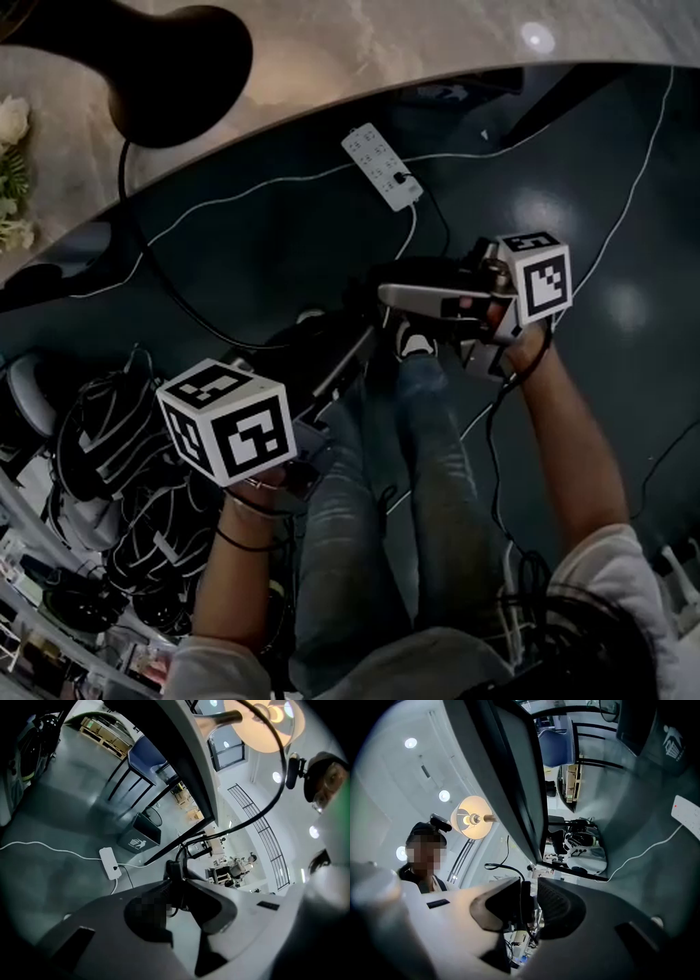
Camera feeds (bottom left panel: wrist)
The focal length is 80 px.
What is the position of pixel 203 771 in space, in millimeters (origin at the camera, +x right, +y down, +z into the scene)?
(66, -164, 164)

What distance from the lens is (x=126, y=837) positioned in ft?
1.78

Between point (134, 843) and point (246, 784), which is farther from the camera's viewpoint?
point (246, 784)

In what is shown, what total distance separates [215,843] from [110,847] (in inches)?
52.91

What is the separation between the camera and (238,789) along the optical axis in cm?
382.2

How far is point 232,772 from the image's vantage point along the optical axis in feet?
10.19

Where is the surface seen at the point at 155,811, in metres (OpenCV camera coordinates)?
(-0.231, -0.305, 0.886)

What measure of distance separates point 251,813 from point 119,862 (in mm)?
5471

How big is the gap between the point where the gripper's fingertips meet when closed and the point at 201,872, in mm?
47

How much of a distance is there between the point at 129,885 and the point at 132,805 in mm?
884

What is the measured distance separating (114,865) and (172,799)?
3126 millimetres

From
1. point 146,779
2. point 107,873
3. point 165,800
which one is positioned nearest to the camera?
point 107,873

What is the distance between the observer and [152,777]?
2.623 feet

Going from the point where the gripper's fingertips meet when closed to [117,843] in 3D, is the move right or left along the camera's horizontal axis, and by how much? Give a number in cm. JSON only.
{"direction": "left", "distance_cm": 50.2}

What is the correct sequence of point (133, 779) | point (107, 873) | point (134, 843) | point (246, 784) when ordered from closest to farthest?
point (107, 873)
point (134, 843)
point (133, 779)
point (246, 784)

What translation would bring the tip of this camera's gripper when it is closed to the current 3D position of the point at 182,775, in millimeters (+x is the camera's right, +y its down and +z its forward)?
(7, -230, 85)

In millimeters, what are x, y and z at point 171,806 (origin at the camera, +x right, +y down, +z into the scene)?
(-153, -1026, 2534)

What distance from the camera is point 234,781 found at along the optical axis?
3.64m

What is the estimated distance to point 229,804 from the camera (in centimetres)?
404.5

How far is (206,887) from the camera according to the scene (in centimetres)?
7.7

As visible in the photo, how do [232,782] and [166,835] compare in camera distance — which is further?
[232,782]

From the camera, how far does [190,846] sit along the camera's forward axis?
7.965 feet

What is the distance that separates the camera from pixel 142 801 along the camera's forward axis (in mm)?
1196

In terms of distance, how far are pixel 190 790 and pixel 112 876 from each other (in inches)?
26.29

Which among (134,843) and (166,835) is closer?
(134,843)

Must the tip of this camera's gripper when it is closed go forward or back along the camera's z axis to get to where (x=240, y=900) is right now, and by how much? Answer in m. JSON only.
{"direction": "back", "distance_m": 0.065}

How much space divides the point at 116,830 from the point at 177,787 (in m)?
3.82
